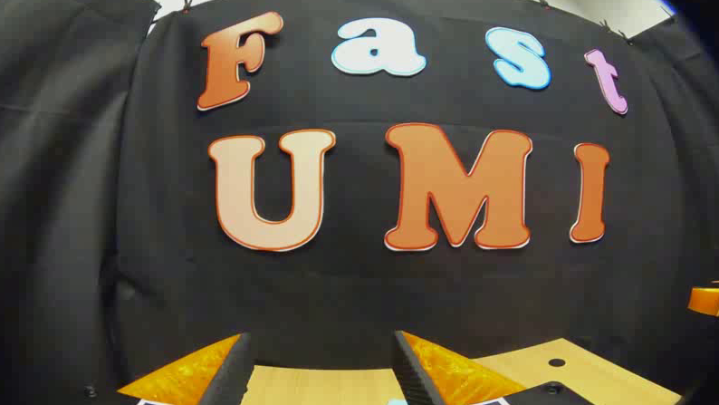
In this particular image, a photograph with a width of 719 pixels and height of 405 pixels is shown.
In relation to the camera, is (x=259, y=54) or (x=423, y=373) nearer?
(x=423, y=373)

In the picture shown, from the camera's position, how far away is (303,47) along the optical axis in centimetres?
67.1

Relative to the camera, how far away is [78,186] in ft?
1.442

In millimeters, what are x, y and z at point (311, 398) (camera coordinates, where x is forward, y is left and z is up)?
(501, 91, -494)

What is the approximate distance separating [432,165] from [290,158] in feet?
1.077

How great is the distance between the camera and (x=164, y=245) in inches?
24.30

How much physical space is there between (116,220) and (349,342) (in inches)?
27.83

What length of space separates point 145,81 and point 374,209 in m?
0.795

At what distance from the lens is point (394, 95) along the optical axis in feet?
2.086

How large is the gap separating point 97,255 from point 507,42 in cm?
118.4

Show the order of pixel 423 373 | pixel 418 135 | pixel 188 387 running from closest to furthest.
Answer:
pixel 188 387 → pixel 423 373 → pixel 418 135

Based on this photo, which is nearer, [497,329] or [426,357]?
[426,357]

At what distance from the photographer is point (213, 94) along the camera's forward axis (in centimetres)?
67.9

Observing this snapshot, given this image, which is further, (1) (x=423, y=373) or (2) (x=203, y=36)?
(2) (x=203, y=36)

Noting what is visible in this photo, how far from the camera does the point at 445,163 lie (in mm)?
613

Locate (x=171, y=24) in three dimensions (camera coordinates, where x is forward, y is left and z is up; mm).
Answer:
(673, 625, 738)

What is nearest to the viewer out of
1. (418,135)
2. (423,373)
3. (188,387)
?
(188,387)

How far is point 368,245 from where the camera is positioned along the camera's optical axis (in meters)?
0.648

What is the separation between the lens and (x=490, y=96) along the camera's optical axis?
0.600 meters

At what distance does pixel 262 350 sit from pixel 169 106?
81.4 centimetres

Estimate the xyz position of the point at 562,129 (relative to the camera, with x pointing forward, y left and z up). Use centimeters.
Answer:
(56.8, -51.0, 21.2)

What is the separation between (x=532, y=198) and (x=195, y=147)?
858 mm

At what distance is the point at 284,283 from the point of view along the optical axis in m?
0.651
